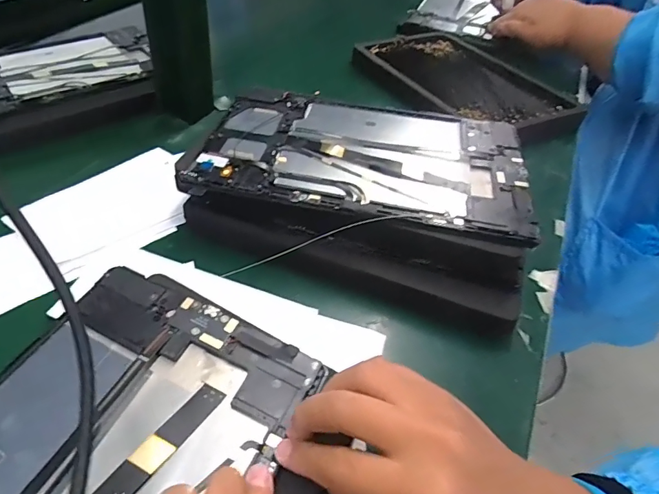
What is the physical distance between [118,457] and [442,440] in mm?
143

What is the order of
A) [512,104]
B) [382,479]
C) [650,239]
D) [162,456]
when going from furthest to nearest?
1. [650,239]
2. [512,104]
3. [162,456]
4. [382,479]

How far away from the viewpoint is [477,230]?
0.293 meters

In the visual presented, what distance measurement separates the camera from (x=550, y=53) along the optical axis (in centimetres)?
60.8

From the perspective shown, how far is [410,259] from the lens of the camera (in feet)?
1.025

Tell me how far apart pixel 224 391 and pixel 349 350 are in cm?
8.8

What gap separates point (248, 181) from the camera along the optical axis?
1.004 feet

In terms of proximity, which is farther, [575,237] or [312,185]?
[575,237]

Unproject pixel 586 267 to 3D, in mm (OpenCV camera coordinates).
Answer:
(368, 29, 680)

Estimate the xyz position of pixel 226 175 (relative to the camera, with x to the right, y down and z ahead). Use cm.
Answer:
(-7.4, -5.1, 30.8)

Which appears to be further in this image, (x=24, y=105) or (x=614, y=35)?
(x=614, y=35)

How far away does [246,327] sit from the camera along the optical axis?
0.845 feet

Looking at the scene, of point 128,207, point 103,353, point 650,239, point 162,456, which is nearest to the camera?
point 162,456

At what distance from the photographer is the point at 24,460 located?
0.194m

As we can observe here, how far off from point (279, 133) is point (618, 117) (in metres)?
0.506

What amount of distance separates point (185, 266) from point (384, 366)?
16.5 centimetres

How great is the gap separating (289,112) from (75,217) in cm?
19.4

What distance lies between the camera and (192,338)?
24.5 cm

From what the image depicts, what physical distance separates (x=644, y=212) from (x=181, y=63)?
2.092 feet

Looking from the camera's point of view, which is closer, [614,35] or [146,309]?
[146,309]

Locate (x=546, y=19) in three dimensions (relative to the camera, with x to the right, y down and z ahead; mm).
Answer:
(277, -293, 594)

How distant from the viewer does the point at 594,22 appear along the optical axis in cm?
54.2

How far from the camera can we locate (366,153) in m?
0.351
